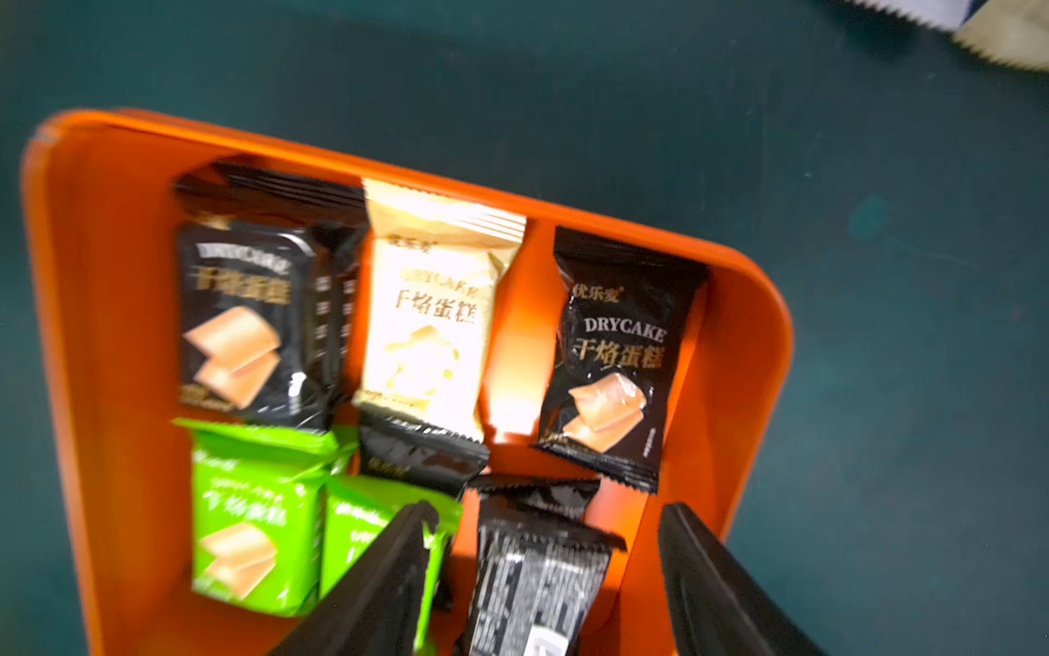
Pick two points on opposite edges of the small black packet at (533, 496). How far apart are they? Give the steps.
Actual span ≈ 4.5 cm
Edge pixels: (478, 493), (591, 500)
Apparent span = √((591 - 478)² + (500 - 493)²) = 113 px
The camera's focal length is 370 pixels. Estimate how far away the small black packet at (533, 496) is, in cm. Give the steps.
Distance from the camera = focal length × actual span / apparent span = 370 × 4.5 / 113 = 14.7 cm
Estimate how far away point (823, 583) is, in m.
0.166
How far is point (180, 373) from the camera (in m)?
0.125
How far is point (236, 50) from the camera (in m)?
0.139
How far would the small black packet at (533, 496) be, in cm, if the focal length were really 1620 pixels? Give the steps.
Distance from the camera = focal length × actual span / apparent span = 1620 × 4.5 / 113 = 64.5 cm
